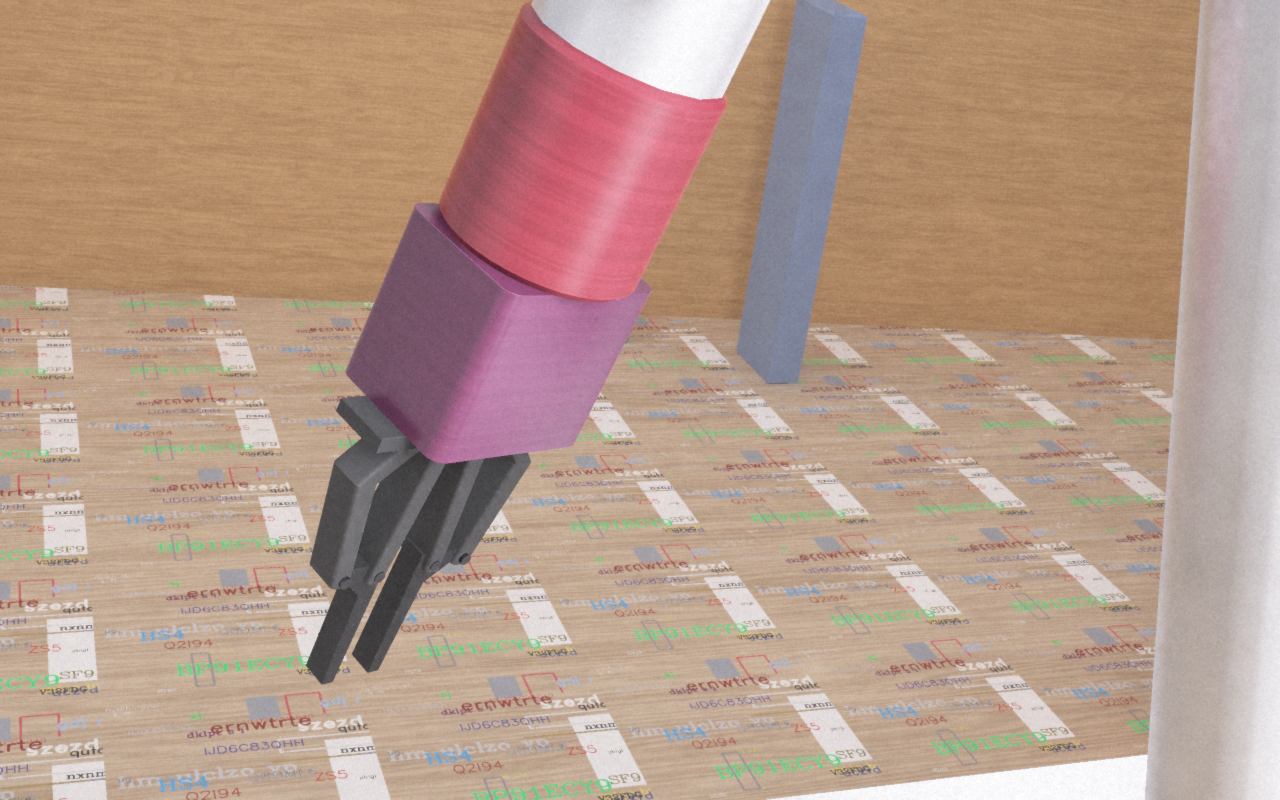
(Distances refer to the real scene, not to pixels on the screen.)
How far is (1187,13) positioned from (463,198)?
3811 mm

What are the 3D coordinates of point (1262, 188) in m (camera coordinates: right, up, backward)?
(0.146, 0.050, -0.378)

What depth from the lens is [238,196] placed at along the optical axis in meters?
3.616

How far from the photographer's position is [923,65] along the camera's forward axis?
3.837 metres

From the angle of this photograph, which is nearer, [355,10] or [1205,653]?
[1205,653]

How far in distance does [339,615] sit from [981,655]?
7.469ft

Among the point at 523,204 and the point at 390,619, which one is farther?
the point at 390,619

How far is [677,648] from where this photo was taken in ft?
8.546

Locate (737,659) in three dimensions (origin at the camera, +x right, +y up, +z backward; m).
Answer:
(0.157, -0.418, -2.599)

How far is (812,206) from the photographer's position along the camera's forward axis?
349.9cm

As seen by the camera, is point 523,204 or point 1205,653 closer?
point 1205,653

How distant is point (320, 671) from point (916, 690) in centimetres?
211.6

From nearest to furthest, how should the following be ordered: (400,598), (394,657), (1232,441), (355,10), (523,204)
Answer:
1. (1232,441)
2. (523,204)
3. (400,598)
4. (394,657)
5. (355,10)

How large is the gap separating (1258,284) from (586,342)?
0.213 meters

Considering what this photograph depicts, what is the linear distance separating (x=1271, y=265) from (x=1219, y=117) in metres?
0.037

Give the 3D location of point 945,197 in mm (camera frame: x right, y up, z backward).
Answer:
(757, 502, -3998)

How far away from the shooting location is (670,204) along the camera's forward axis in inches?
19.37

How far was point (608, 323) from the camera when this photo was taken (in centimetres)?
52.2

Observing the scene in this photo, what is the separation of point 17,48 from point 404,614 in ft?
10.352

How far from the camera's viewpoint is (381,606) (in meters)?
0.588

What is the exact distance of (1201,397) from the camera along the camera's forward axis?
0.407 meters

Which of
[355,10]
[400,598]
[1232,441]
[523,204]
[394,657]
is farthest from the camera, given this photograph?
[355,10]

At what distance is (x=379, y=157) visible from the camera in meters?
3.648
